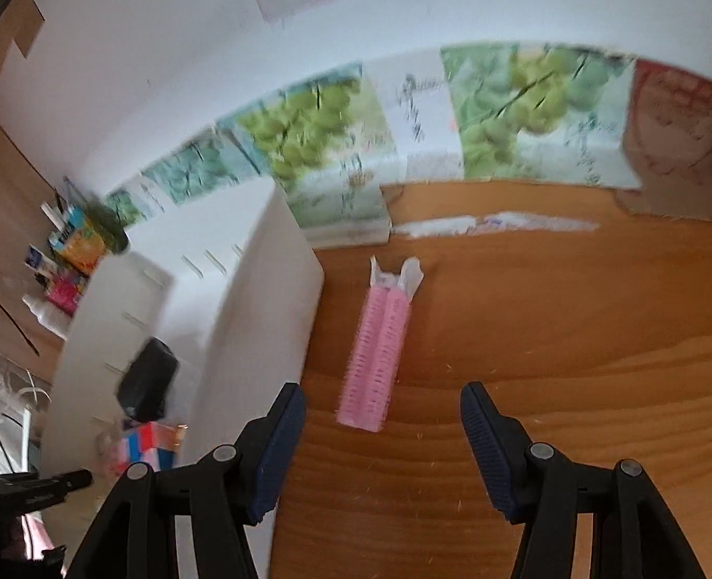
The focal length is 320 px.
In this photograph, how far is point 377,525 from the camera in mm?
136

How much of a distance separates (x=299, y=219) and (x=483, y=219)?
0.538ft

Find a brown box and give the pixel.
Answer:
(682, 129)

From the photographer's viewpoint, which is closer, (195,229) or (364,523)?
(364,523)

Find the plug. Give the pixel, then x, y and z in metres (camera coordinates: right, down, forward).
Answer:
[148,379], at (-0.145, 0.059, 0.182)

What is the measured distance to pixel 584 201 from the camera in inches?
7.59

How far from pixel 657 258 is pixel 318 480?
10.45 inches

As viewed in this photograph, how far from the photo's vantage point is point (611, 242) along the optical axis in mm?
168

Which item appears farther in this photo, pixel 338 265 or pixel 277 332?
pixel 338 265

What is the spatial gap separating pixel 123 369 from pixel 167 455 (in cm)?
16.4

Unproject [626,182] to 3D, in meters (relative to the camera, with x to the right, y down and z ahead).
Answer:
(0.217, -0.092, 0.182)

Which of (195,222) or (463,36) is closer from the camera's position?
(463,36)

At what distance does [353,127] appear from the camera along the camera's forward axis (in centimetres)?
26.4

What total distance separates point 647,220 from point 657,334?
0.096 meters

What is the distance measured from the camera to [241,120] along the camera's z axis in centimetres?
26.7

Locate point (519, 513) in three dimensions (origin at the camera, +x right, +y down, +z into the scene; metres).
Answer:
(0.038, 0.054, 0.056)

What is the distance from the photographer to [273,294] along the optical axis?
0.170m

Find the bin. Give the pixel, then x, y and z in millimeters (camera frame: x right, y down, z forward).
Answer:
[260,302], at (-49, 6, 160)

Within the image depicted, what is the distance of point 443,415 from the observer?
0.157 m

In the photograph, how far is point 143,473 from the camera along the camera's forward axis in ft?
0.204
